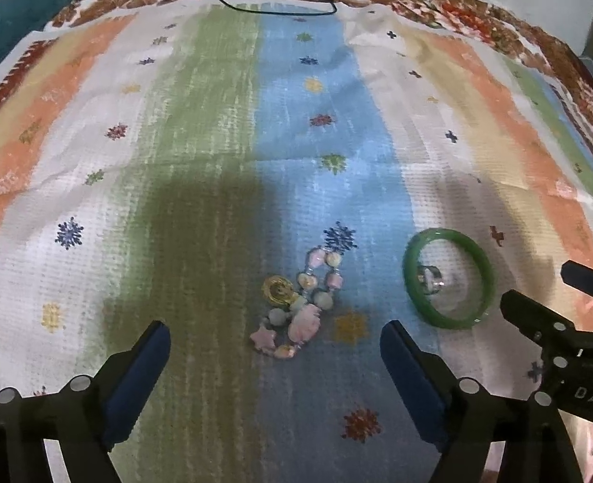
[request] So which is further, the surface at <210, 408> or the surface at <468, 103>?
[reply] surface at <468, 103>
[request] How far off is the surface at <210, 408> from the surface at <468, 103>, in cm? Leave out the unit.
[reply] 41.1
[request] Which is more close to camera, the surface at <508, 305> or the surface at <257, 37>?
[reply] surface at <508, 305>
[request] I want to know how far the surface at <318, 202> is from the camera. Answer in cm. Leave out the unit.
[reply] 20.1
